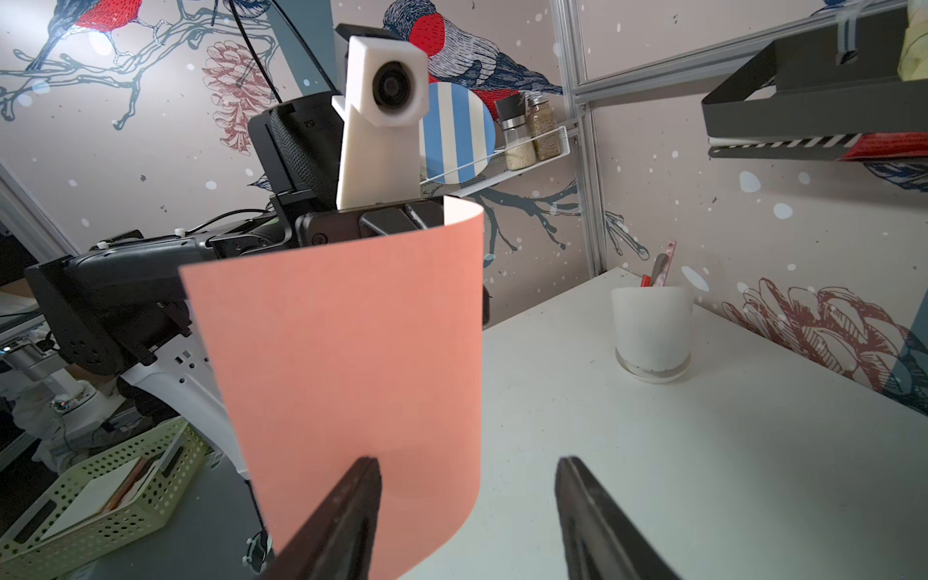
How far across, left or right, is the paper at <391, 357> from the jaws (cm)? A rough figure will do.
Left 2 cm

Q: Based on the wrist camera image, which vertical direction must the end effector shift to point directly at the paper at <391, 357>?
Up

